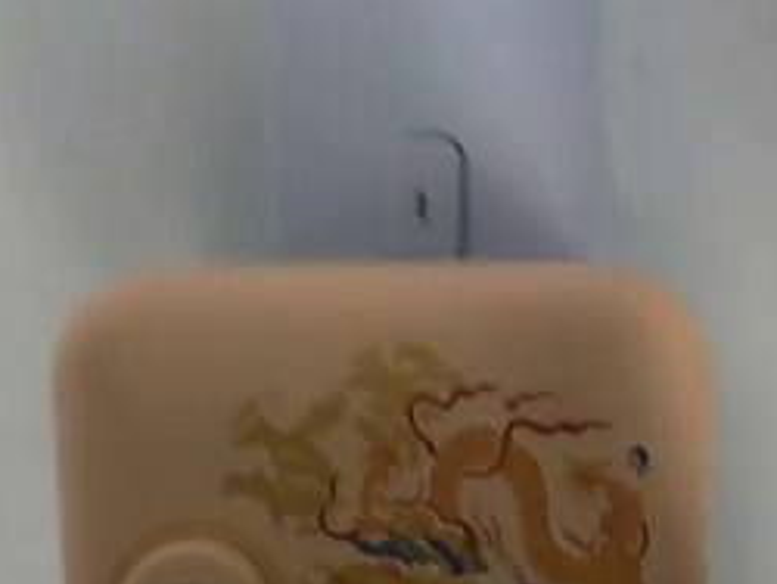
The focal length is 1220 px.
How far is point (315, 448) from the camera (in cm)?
10.5
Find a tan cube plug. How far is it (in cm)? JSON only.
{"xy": [386, 504], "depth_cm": 10.5}
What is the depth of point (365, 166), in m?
0.190
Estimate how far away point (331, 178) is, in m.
0.191
